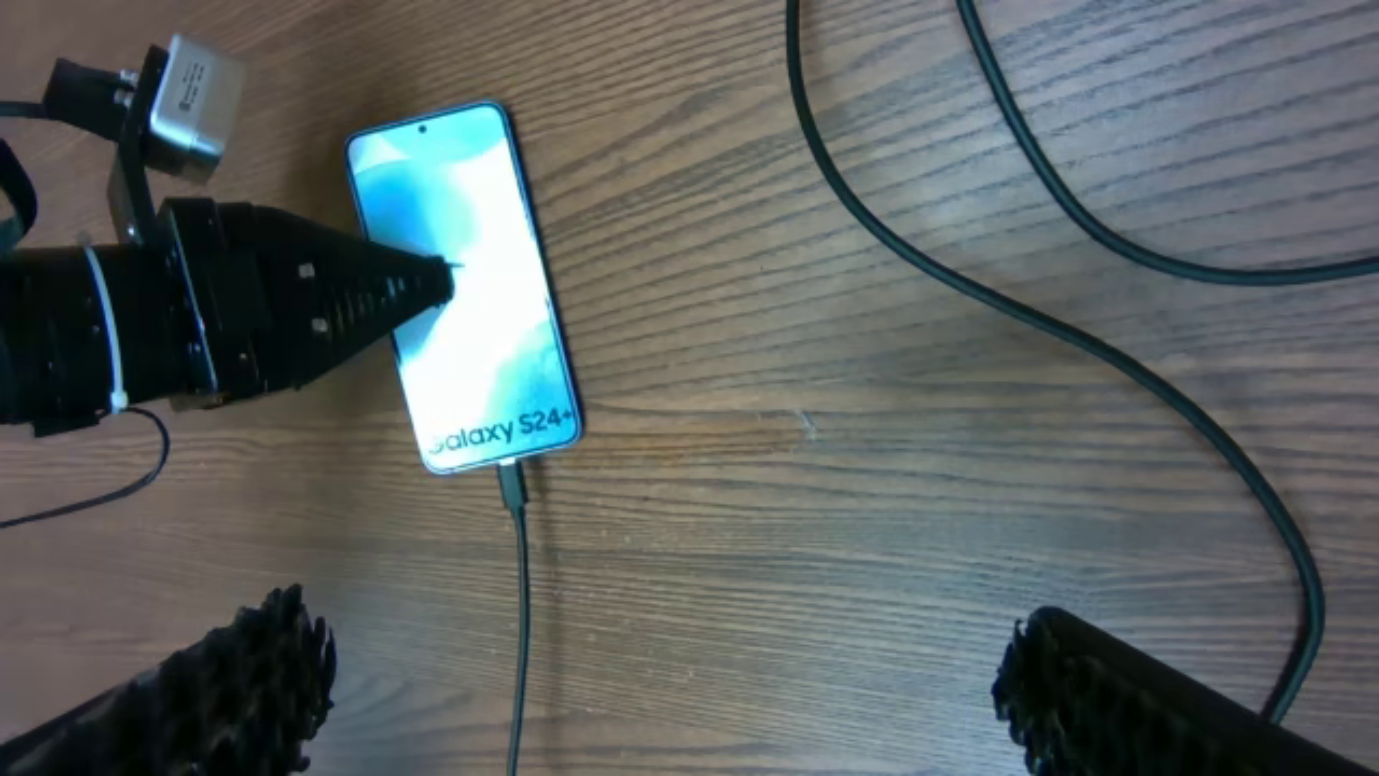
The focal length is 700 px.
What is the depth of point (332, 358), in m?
0.27
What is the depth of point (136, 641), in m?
0.56
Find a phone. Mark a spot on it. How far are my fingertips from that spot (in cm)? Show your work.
Where the fingertips would meet: pixel (681, 642), depth ≈ 9.5 cm
Phone: pixel (438, 182), depth ≈ 32.2 cm
Ahead = object depth − fingertip depth = 32.2 − 9.5 = 22.7 cm
Right of the fingertips ≈ -11.3 cm
Down from the fingertips ≈ -12.9 cm
Distance = √(ahead² + right² + down²) = √(22.7² + (-11.3)² + (-12.9)²) = 28.4 cm
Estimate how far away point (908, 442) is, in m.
0.27
